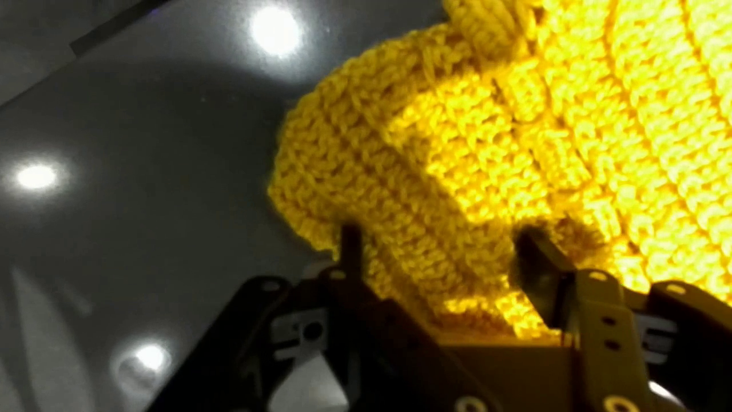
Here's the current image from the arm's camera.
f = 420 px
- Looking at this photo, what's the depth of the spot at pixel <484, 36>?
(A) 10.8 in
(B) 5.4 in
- (B)
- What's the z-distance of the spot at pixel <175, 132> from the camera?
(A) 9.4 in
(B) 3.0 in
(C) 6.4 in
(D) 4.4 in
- (C)
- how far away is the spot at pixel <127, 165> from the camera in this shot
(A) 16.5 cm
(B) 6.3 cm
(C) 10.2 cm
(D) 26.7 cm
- (A)
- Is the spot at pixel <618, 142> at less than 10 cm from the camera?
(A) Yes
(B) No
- (B)
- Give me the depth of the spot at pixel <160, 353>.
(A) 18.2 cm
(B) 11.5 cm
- (A)
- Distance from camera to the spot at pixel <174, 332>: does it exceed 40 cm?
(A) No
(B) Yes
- (A)
